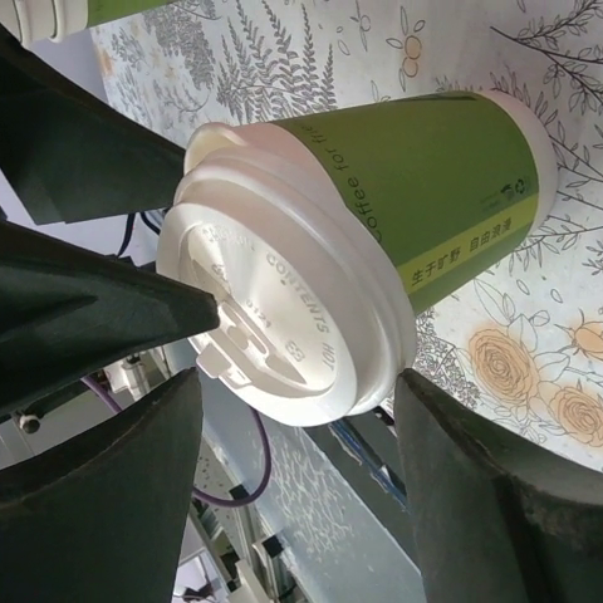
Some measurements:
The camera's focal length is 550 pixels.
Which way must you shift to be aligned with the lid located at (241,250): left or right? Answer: left
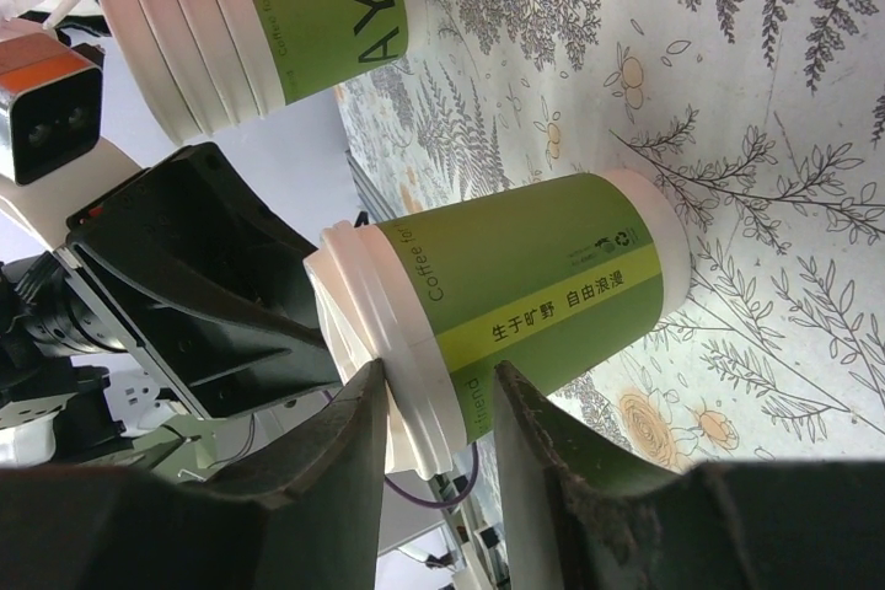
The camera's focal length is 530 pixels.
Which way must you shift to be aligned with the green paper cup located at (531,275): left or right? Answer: right
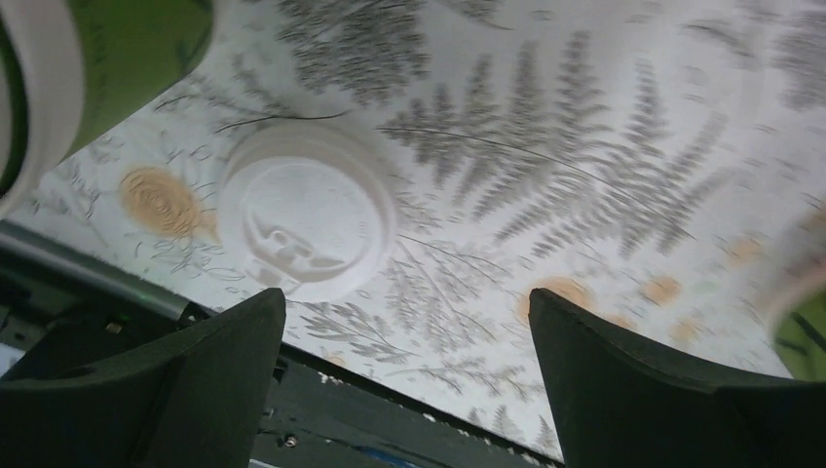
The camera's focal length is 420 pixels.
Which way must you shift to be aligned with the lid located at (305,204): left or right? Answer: left
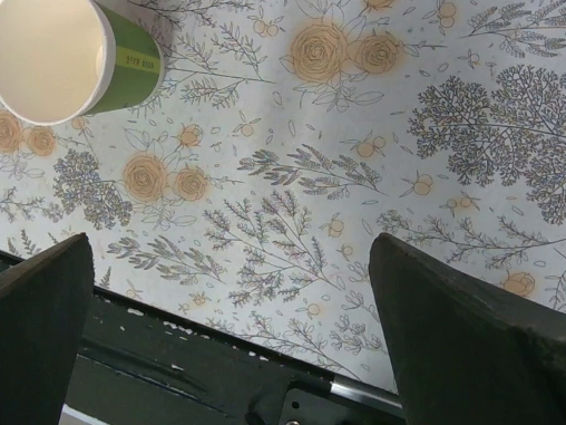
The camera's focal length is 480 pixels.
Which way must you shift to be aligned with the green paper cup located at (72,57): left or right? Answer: left
